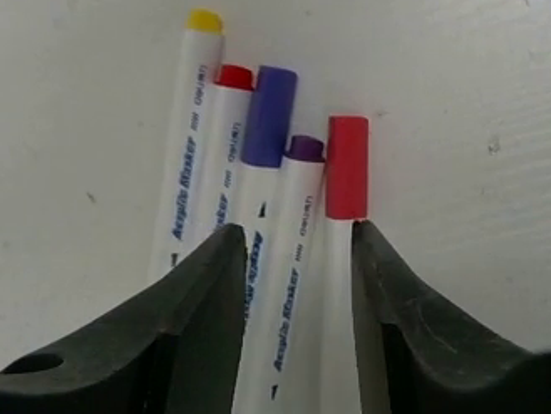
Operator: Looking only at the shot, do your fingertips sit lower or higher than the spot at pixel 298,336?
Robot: The fingertips are higher in the shot.
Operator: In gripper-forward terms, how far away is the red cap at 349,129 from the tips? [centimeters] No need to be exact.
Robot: 5cm ahead.
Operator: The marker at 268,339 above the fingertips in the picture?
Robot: No.
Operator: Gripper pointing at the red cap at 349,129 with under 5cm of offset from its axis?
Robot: Yes.
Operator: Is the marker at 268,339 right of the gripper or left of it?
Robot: That's left.
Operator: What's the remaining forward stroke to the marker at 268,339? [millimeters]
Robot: Still 7mm.
